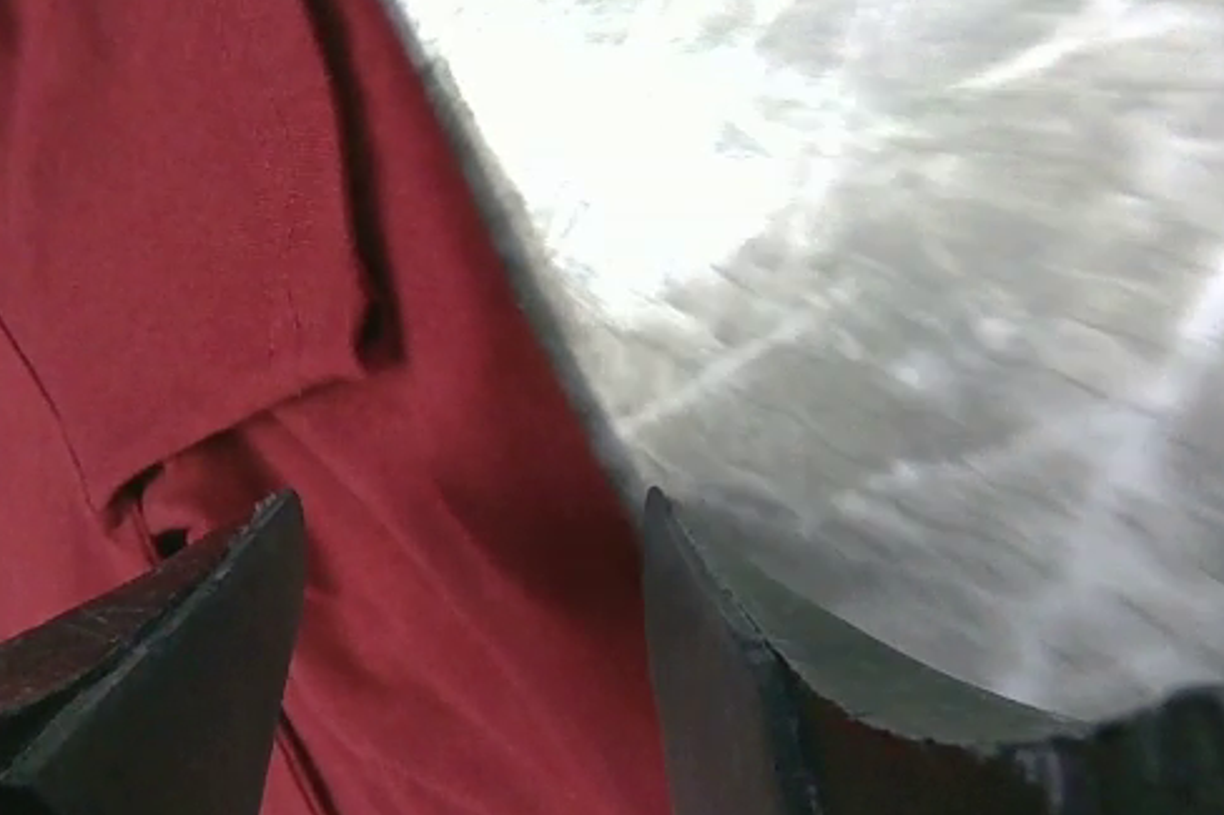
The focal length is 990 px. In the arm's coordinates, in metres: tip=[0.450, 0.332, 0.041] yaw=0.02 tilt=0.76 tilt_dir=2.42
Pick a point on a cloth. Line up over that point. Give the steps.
Cloth: at (58, 111)
Going straight down, the gripper lands at: (517, 484)
Error right in the picture ≈ -0.107 m
Error up in the picture ≈ 0.051 m
Picture right, in the arm's axes = (cos(yaw), sin(yaw)) = (cos(0.02), sin(0.02)) = (1.000, 0.020)
Picture up, in the arm's axes = (-sin(yaw), cos(yaw)) = (-0.020, 1.000)
Move = error right * picture right + error up * picture up = -0.107 * (1.000, 0.020) + 0.051 * (-0.020, 1.000) = (-0.108, 0.049) m
Target = tip + move = (0.450, 0.332) + (-0.108, 0.049) = (0.342, 0.381) m
Distance to move = sqrt((-0.108)^2 + 0.049^2) = 0.119 m
Lined up already (within 0.02 m)? 0.119 >= 0.02, so no
